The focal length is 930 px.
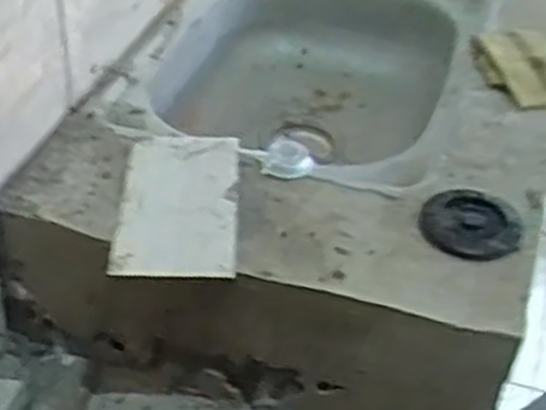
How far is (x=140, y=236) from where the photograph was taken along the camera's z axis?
799 mm

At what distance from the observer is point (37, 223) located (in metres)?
0.84

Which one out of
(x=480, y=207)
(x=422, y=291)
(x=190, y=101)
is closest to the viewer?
(x=422, y=291)

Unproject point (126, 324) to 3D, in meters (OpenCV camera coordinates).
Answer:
(-0.143, 0.116, 0.898)

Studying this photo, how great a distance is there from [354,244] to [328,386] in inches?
5.27

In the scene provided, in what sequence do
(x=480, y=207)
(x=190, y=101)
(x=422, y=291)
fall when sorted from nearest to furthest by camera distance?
(x=422, y=291) → (x=480, y=207) → (x=190, y=101)

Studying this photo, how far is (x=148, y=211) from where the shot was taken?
0.82m

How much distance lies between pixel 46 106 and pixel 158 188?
0.16m

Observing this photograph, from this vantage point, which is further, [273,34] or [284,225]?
[273,34]

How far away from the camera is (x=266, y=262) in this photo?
818mm

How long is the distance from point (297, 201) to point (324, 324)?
138 millimetres

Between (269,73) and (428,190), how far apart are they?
43.4cm

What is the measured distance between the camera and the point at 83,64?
3.267 feet

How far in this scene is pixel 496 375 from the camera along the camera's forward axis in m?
0.80

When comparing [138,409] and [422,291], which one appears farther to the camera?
[138,409]

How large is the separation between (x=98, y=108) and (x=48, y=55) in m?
0.11

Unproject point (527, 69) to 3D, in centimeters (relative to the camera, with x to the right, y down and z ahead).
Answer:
(27.6, -14.7, 103.5)

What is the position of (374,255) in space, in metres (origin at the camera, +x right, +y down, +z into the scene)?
(0.092, 0.046, 0.850)

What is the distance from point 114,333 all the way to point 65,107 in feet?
0.80

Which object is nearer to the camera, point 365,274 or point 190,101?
point 365,274

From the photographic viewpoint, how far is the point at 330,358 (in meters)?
0.84

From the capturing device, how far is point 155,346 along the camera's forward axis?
2.983 ft

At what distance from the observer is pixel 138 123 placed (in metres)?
1.00
